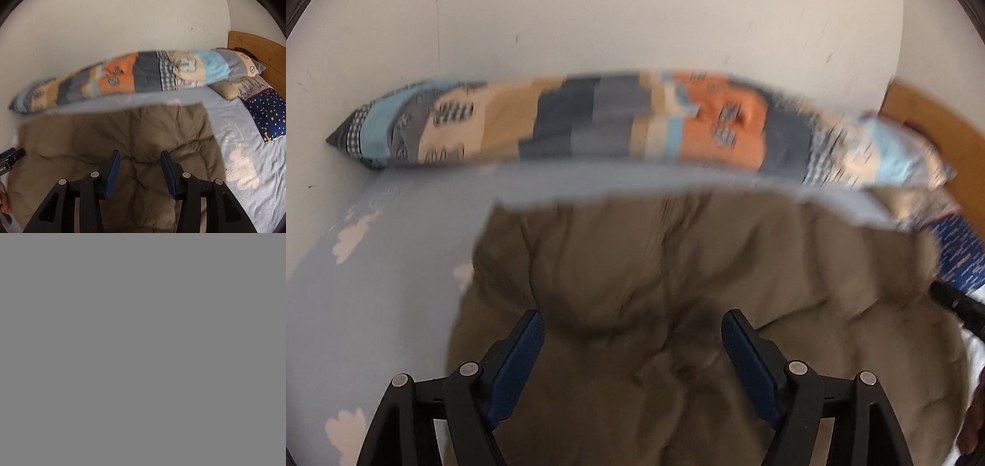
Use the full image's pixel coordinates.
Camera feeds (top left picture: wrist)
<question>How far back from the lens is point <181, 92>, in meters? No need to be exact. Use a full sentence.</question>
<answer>Point <181, 92> has a depth from the camera of 0.48 meters.</answer>
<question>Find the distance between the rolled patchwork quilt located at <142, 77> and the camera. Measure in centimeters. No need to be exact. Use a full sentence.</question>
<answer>The rolled patchwork quilt located at <142, 77> has a depth from the camera of 47 centimeters.</answer>
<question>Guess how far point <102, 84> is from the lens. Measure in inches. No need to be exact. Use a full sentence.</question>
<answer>From where the picture was taken, point <102, 84> is about 19 inches away.</answer>
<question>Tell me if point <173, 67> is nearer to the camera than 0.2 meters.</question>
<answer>no</answer>
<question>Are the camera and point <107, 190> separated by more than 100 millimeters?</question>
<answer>no</answer>
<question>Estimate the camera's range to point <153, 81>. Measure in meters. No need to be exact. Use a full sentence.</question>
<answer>Relative to the camera, point <153, 81> sits at a depth of 0.47 meters.</answer>
